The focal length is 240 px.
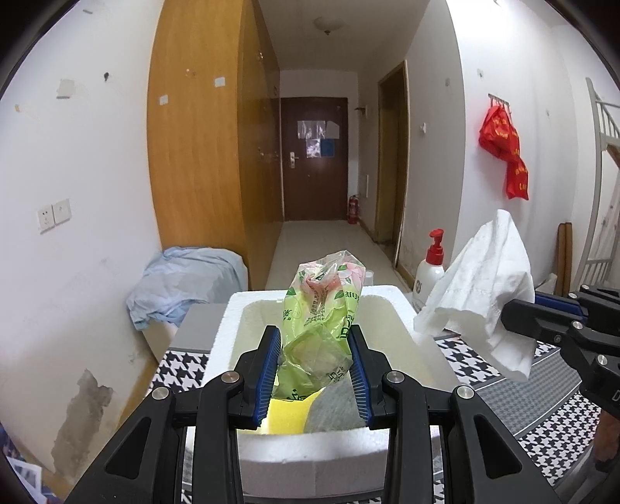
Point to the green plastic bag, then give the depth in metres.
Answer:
(322, 330), 0.097 metres

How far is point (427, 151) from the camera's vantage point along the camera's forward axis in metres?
1.46

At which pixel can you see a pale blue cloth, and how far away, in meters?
(186,283), 1.047 meters

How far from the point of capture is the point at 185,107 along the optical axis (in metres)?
0.96

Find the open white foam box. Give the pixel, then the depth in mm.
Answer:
(310, 450), 100 mm

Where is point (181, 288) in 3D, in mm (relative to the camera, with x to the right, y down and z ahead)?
(-621, 89, 1016)

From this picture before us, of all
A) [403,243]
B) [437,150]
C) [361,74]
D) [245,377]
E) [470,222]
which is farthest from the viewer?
[361,74]

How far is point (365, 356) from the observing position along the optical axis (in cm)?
9.3

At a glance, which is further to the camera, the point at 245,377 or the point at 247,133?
the point at 247,133

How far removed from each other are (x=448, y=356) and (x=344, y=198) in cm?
363.2

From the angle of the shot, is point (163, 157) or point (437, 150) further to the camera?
point (437, 150)

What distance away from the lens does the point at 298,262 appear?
96.88 inches

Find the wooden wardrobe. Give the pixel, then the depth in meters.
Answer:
(209, 155), 1.113 meters

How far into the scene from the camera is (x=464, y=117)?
94.8 centimetres

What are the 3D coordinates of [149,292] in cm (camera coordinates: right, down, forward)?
(-79.7, 11.4, 97.4)

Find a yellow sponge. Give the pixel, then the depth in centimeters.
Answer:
[287,417], 24.2 centimeters

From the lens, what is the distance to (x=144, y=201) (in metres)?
1.11

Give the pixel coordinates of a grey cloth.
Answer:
(335, 407)

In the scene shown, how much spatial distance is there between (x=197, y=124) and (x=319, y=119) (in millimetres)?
2704

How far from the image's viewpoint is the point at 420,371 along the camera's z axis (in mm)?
155

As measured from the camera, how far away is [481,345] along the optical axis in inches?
3.98

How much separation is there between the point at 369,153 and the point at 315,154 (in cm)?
94.6

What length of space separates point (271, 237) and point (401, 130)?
1.77 metres
